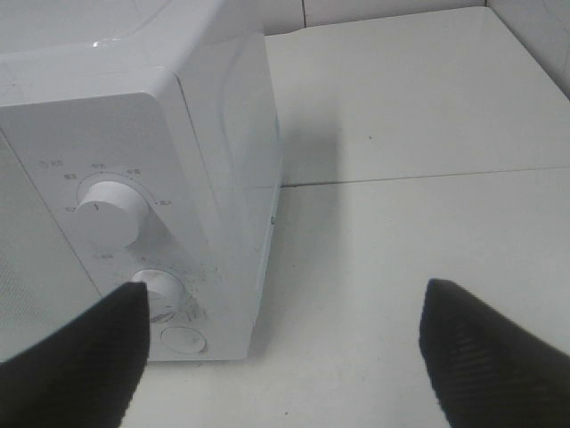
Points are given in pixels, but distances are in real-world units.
Measured point to point, the spot at pixel [546, 105] and the spot at pixel [95, 317] are sixty-eight centimetres apart.
The distance from the camera to the spot at pixel [95, 317] is nine centimetres.
Of the spot at pixel [502, 62] and the spot at pixel [337, 236], nearest the camera position is the spot at pixel [337, 236].
